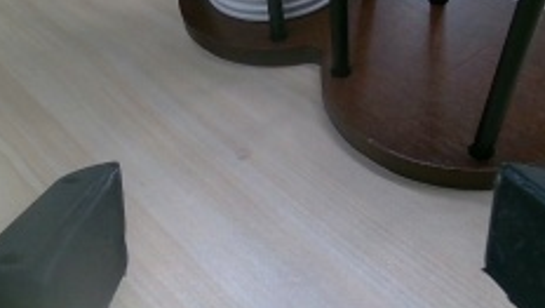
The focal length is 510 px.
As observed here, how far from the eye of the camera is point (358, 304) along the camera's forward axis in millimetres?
155

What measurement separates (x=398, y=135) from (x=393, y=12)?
0.074 m

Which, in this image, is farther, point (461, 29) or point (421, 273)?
point (461, 29)

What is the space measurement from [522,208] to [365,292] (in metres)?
0.080

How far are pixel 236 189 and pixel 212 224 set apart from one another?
0.017 m

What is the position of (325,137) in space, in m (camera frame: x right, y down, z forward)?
(0.021, -0.006, 0.201)

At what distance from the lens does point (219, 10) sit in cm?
24.3

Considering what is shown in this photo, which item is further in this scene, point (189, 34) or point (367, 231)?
point (189, 34)

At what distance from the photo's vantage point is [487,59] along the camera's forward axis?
204mm

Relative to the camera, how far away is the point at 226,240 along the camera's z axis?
176mm

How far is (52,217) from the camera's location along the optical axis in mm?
75

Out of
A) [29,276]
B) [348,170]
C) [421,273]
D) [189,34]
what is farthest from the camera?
[189,34]

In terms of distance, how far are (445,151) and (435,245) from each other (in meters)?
0.033

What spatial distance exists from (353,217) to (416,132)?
0.126 feet

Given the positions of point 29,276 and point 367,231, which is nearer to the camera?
point 29,276

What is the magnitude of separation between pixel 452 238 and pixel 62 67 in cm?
19.9

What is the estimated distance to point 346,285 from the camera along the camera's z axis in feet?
0.524

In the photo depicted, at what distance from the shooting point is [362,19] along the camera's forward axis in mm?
230

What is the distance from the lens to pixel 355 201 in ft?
0.591

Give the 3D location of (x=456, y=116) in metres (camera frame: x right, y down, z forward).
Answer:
(0.067, -0.014, 0.186)

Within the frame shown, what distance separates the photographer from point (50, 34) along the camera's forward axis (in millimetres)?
276

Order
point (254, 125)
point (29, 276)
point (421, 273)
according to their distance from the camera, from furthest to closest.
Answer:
point (254, 125), point (421, 273), point (29, 276)

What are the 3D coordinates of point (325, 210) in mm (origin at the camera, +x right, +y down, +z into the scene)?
(18, 20, 179)
